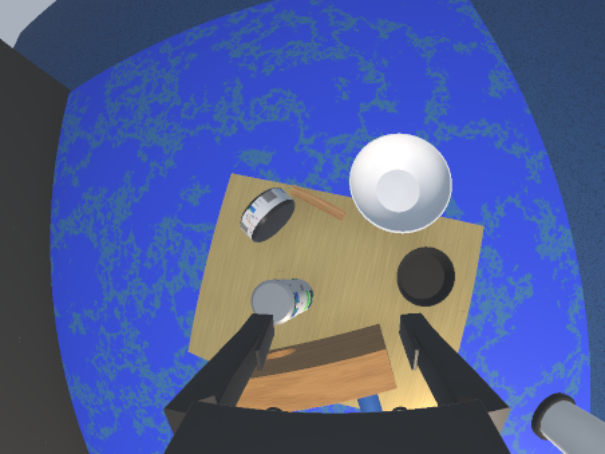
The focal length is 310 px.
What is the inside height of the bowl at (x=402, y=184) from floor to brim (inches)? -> 2.0
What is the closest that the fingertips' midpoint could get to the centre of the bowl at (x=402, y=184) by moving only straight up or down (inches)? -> 6.8
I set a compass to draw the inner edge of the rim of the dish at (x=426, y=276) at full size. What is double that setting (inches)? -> 3.3
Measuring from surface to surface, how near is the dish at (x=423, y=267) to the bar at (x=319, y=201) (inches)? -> 4.3
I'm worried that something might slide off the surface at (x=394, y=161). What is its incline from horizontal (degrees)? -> 34
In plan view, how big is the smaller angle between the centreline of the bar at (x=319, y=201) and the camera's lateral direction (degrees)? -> 30
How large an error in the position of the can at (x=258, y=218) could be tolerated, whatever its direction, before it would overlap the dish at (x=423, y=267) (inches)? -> 6.9
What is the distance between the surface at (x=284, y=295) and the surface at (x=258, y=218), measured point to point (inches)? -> 4.7
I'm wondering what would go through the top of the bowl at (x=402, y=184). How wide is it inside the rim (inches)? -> 5.7
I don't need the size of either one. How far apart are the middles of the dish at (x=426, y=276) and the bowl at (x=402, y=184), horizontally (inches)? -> 5.5
